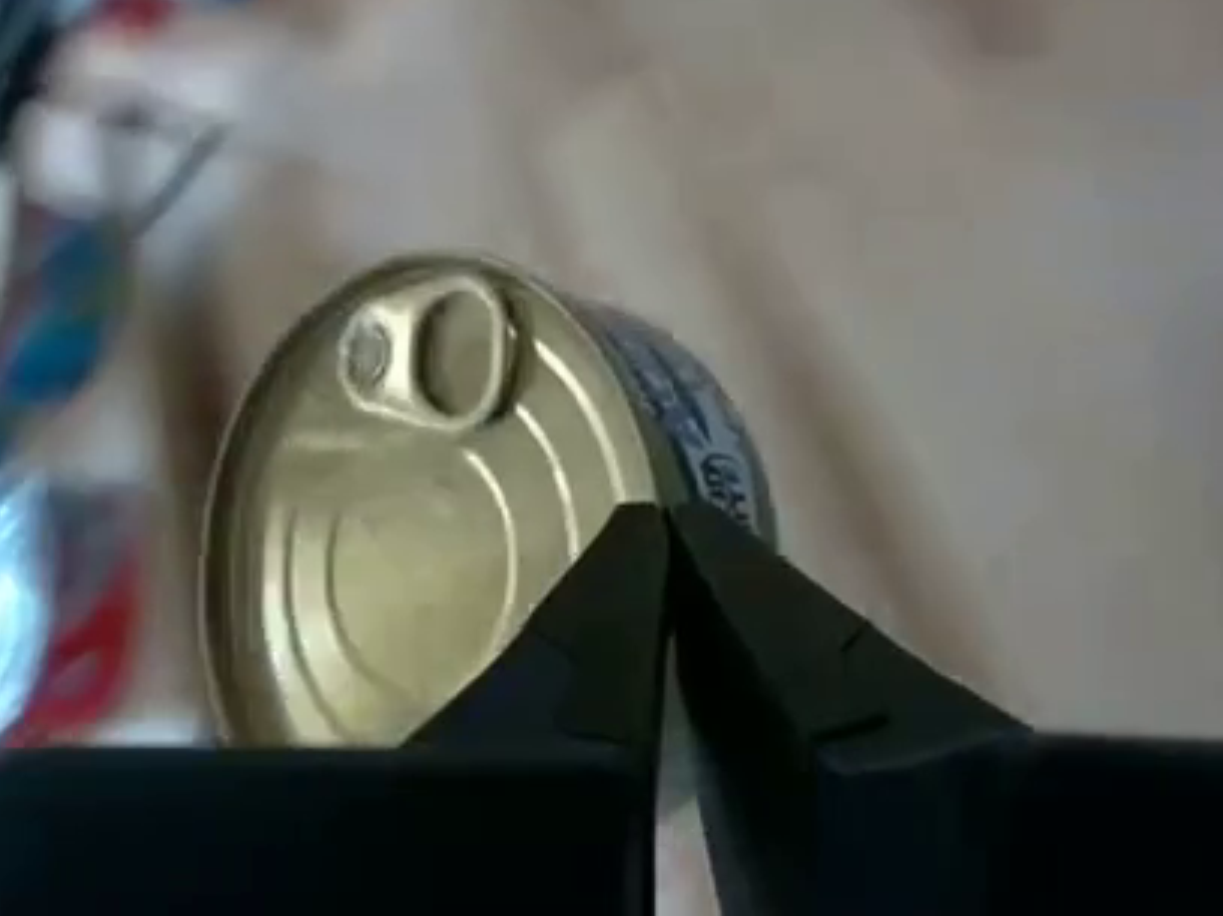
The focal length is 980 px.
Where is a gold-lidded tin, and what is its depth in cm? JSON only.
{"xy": [467, 409], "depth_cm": 12.7}
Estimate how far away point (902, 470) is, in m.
0.19
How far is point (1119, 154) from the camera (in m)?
0.17
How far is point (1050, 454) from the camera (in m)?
0.17
